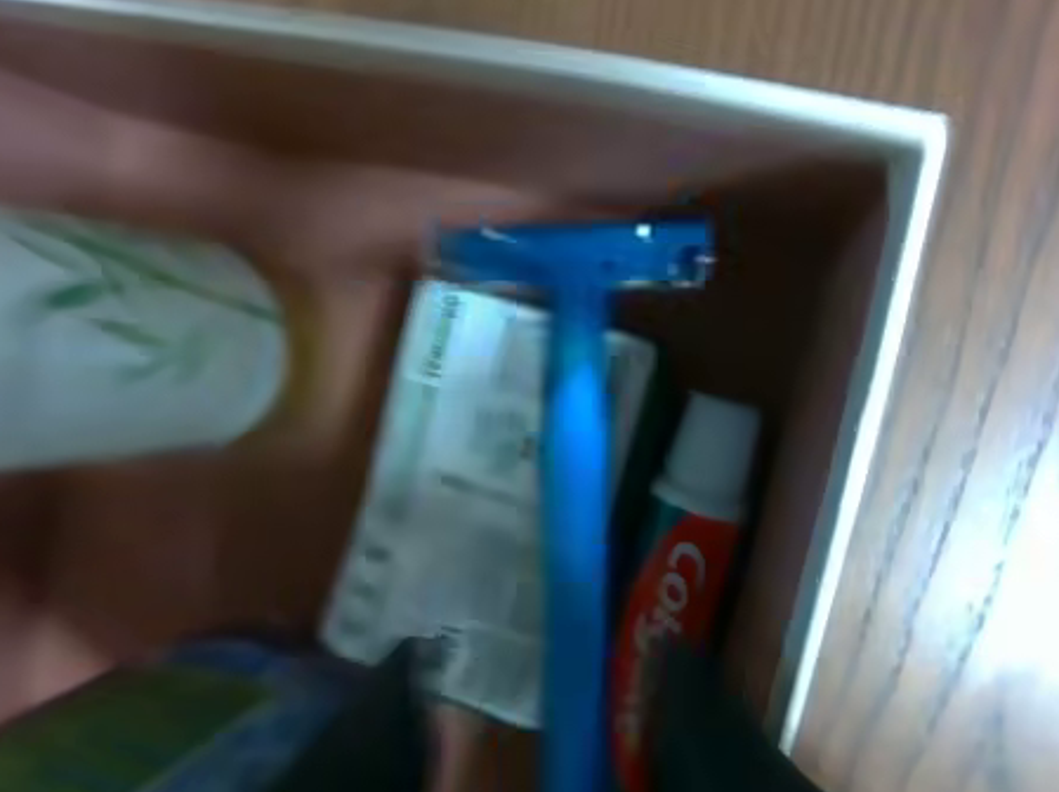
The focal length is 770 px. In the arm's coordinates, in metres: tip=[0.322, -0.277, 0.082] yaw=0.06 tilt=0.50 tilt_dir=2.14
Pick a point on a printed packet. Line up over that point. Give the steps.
Printed packet: pixel (458, 510)
Where the gripper would land: (617, 540)
Error right in the picture ≈ -0.029 m
Error up in the picture ≈ 0.011 m
Picture right, in the arm's axes = (cos(yaw), sin(yaw)) = (cos(0.06), sin(0.06)) = (0.998, 0.060)
Picture up, in the arm's axes = (-sin(yaw), cos(yaw)) = (-0.060, 0.998)
Move = error right × picture right + error up × picture up = -0.029 × (0.998, 0.060) + 0.011 × (-0.060, 0.998) = (-0.030, 0.009) m
New position = tip + move = (0.322, -0.277) + (-0.030, 0.009) = (0.292, -0.268) m
Length of the move = √((-0.030)² + 0.009²) = 0.031 m
Lined up before moving (within 0.02 m)? 0.031 ≥ 0.02, so no
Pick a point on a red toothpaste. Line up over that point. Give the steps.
Red toothpaste: pixel (682, 602)
Where the gripper would land: (617, 540)
Error right in the picture ≈ 0.017 m
Error up in the picture ≈ -0.003 m
Picture right, in the arm's axes = (cos(yaw), sin(yaw)) = (cos(0.06), sin(0.06)) = (0.998, 0.060)
Picture up, in the arm's axes = (-sin(yaw), cos(yaw)) = (-0.060, 0.998)
Move = error right × picture right + error up × picture up = 0.017 × (0.998, 0.060) + (-0.003) × (-0.060, 0.998) = (0.017, -0.002) m
New position = tip + move = (0.322, -0.277) + (0.017, -0.002) = (0.339, -0.279) m
Length of the move = √(0.017² + (-0.002)²) = 0.017 m
Lined up before moving (within 0.02 m)? 0.017 < 0.02, so yes
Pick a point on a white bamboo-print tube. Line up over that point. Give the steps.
White bamboo-print tube: pixel (1, 333)
Where the gripper would land: (617, 540)
Error right in the picture ≈ -0.083 m
Error up in the picture ≈ 0.044 m
Picture right, in the arm's axes = (cos(yaw), sin(yaw)) = (cos(0.06), sin(0.06)) = (0.998, 0.060)
Picture up, in the arm's axes = (-sin(yaw), cos(yaw)) = (-0.060, 0.998)
Move = error right × picture right + error up × picture up = -0.083 × (0.998, 0.060) + 0.044 × (-0.060, 0.998) = (-0.085, 0.039) m
New position = tip + move = (0.322, -0.277) + (-0.085, 0.039) = (0.237, -0.238) m
Length of the move = √((-0.085)² + 0.039²) = 0.094 m
Lined up before moving (within 0.02 m)? 0.094 ≥ 0.02, so no
